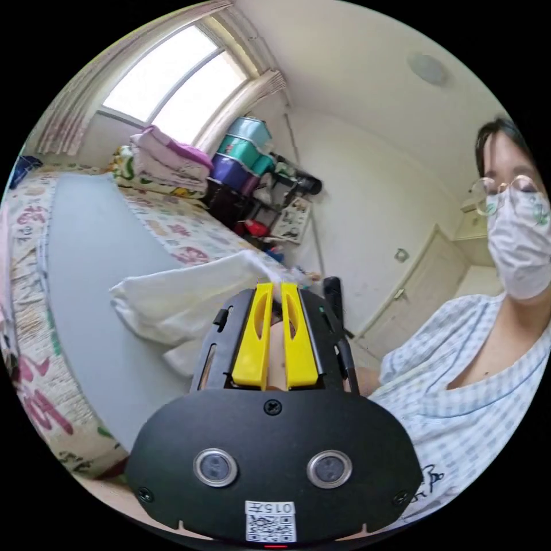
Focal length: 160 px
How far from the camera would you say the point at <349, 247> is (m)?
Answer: 2.24 metres
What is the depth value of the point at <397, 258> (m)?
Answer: 2.05 metres
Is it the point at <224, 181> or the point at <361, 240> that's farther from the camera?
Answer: the point at <361, 240>
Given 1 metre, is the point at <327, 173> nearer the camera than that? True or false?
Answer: false
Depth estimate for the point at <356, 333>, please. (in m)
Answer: 2.37 metres
